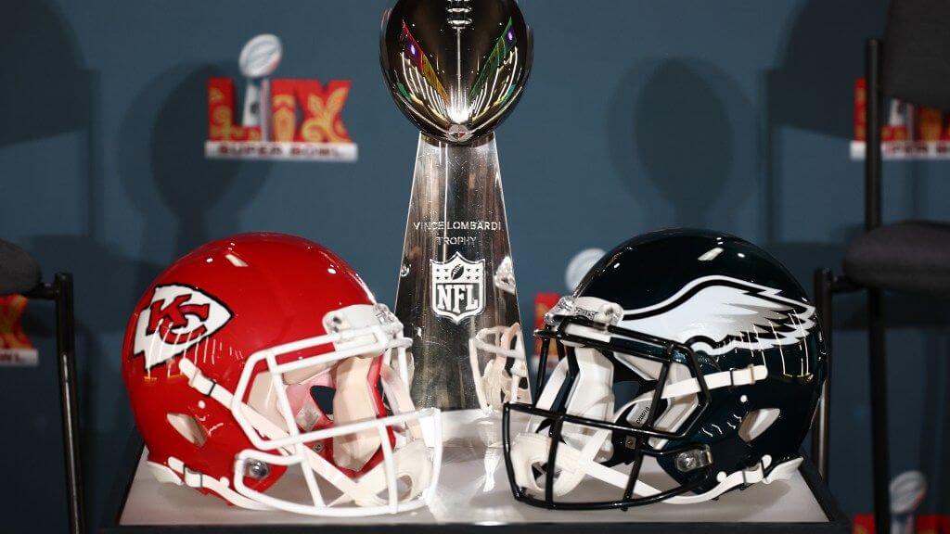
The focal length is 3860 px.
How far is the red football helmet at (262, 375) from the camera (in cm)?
405.2
